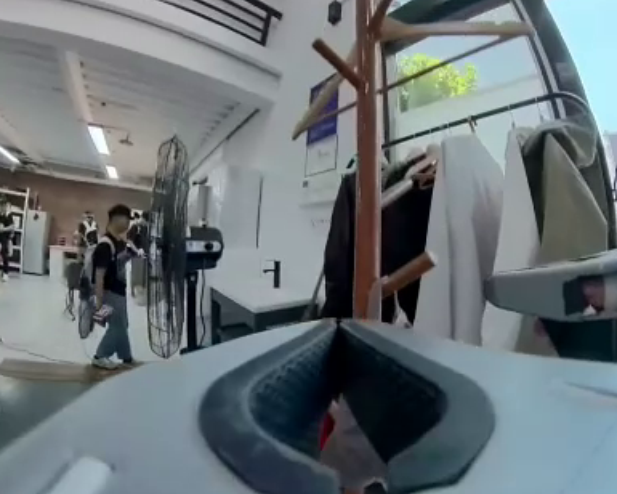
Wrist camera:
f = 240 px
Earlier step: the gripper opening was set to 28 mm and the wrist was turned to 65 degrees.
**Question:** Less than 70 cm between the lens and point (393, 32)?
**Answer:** yep

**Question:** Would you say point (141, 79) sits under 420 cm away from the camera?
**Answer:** yep

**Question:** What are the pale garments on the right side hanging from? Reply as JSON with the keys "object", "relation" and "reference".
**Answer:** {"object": "pale garments", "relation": "hanging from", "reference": "dark rail"}

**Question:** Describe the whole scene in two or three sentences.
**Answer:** This is a bright indoor room with white walls, ceiling lights and a large window on the right. Clothes hang on the right near a wooden coat stand, and a big black fan stands to the left of a table with a dark tap. Several people are in the background on the left, and the gripper's dark jaws are at the bottom.

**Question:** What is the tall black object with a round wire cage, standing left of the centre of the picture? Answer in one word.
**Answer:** Fan

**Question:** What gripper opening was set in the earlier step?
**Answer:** 28 mm

